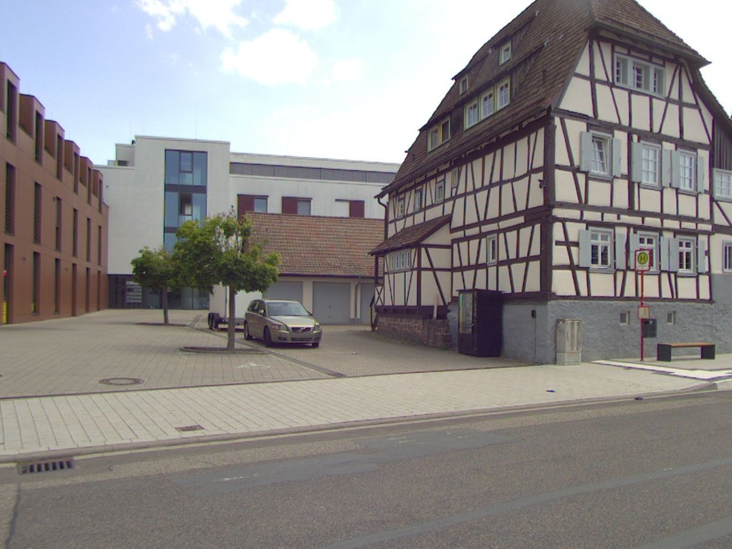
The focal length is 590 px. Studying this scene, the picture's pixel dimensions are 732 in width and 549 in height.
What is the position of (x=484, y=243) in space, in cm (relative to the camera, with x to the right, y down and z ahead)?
(376, -94, 1892)

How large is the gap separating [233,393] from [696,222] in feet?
54.3

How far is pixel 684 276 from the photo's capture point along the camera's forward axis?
19075 mm

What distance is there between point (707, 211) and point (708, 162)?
60.3 inches

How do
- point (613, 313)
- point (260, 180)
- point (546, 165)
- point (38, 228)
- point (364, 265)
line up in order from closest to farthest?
point (546, 165), point (613, 313), point (38, 228), point (364, 265), point (260, 180)

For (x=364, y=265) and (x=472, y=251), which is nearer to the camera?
(x=472, y=251)

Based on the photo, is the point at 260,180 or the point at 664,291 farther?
the point at 260,180

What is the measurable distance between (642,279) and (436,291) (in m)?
6.60

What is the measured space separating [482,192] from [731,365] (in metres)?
8.28

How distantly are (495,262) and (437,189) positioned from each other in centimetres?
519

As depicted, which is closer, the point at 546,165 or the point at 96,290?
the point at 546,165

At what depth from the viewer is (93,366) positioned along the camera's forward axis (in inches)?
432

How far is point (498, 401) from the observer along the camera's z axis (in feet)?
32.3

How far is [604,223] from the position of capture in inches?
674

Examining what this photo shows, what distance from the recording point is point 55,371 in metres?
10.4

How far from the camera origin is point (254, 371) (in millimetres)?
11471

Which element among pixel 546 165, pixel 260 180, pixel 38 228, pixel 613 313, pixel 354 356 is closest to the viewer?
pixel 354 356

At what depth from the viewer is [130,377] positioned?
10.2 meters

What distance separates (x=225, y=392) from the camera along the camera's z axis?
9479 mm

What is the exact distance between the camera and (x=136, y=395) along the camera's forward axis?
348 inches

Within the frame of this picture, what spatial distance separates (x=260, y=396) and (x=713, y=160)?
700 inches

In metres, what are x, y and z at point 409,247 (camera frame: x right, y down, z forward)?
(1.52, -0.92, 21.32)

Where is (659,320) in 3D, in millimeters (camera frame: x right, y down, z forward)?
(8995, 1372, 18412)
